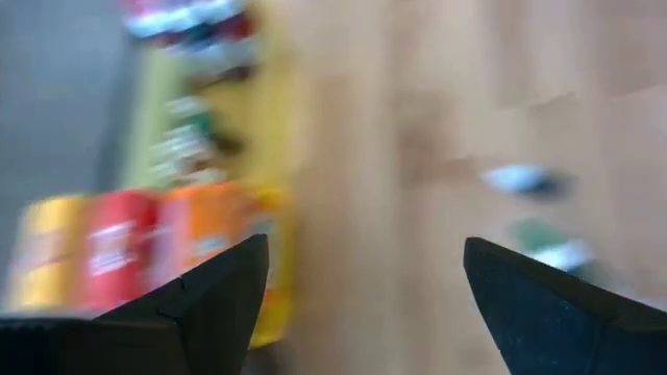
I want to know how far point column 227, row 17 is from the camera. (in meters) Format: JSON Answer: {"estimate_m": 0.282}
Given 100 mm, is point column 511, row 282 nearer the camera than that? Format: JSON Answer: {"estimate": true}
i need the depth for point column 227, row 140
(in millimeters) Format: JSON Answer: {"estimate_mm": 331}
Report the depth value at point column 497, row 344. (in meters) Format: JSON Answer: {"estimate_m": 0.089}
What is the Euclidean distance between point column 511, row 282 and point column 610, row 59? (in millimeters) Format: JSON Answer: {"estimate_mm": 282}
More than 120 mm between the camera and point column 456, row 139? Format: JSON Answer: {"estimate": true}
